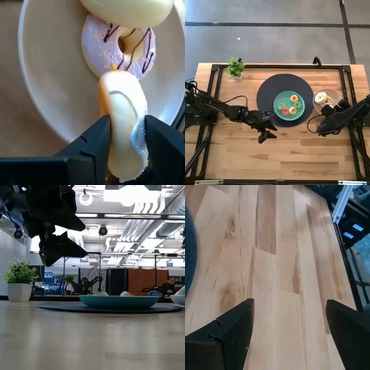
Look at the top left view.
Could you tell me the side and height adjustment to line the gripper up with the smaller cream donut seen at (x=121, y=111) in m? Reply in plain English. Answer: You'd go 0.006 m left and 0.009 m up.
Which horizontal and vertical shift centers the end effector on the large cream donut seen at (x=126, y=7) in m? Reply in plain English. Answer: 0.002 m left and 0.071 m up should do it.
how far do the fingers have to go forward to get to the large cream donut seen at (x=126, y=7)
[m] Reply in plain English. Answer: Something like 0.041 m.
